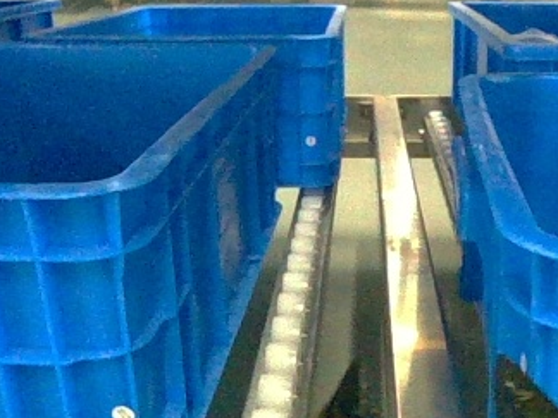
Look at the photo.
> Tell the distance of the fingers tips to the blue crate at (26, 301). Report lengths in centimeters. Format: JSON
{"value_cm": 23.8}
